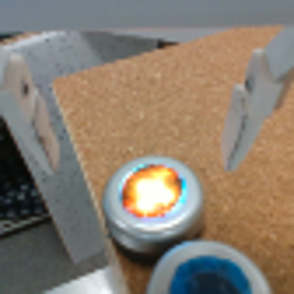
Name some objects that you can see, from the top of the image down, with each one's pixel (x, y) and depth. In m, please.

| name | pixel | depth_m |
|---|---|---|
| black keyboard | [22, 204] | 1.631 |
| blue and white container | [190, 267] | 0.198 |

